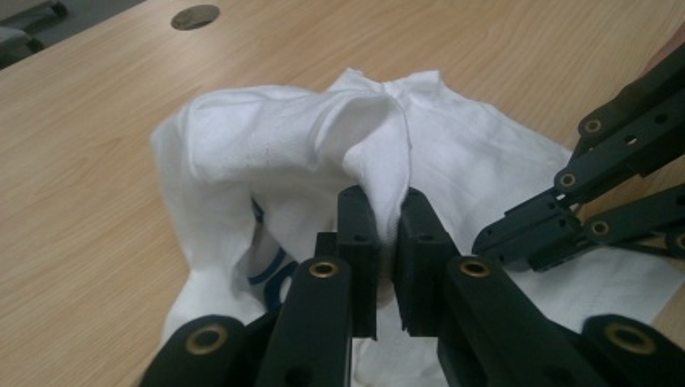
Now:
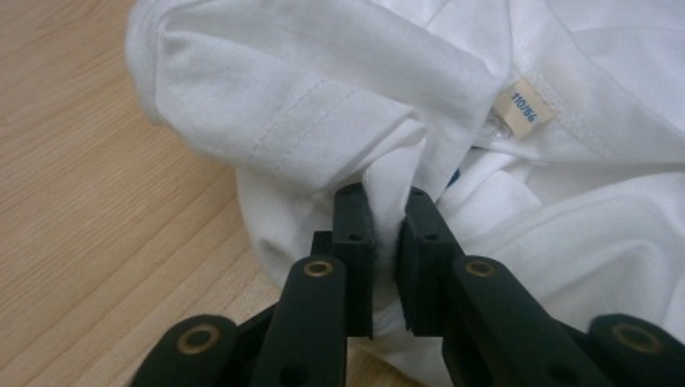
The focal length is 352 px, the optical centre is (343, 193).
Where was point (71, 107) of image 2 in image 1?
[54, 267]
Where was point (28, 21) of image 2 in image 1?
[30, 187]
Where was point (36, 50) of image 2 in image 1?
[32, 214]
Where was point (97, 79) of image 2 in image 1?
[79, 241]
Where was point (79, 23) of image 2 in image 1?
[71, 188]
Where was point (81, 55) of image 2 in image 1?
[69, 218]
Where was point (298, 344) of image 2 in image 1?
on the gripper
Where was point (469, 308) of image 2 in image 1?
on the gripper
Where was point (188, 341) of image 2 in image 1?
on the gripper
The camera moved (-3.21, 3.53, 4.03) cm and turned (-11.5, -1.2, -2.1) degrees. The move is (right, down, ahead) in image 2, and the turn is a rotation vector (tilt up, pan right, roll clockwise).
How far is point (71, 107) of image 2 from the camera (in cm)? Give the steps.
In image 1: (54, 267)
Lens distortion: small
With the camera's turn undone = (54, 267) rotated by (11.5, 1.2, 2.1) degrees = (70, 185)
Shift in y = 185 - 107 = 78 px
Pixels from centre = 185 - 193 = -8 px
Depth = (focal length * move down - pixels from centre * move ahead) / shift = (352 * 3.53 - (-8) * 4.03) / 78 = (1242.56 - (-32.24)) / 78 = 1274.8 / 78 = 16.3 cm
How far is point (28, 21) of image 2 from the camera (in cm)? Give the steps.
In image 1: (30, 187)
Lens distortion: small
With the camera's turn undone = (30, 187) rotated by (11.5, 1.2, 2.1) degrees = (37, 104)
Shift in y = 104 - 21 = 83 px
Pixels from centre = 104 - 193 = -89 px
Depth = (focal length * move down - pixels from centre * move ahead) / shift = (352 * 3.53 - (-89) * 4.03) / 83 = (1242.56 - (-358.67)) / 83 = 1601.23 / 83 = 19.3 cm
